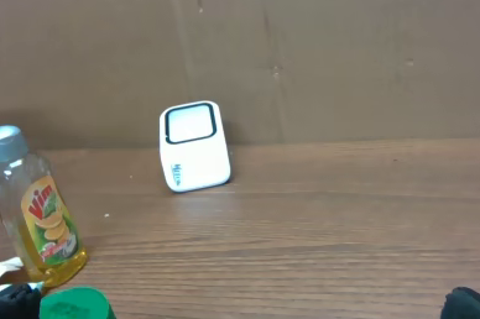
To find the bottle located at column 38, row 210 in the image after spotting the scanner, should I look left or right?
left
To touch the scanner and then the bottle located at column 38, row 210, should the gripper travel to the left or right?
left
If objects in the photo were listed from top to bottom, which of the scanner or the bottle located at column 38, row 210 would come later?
the bottle
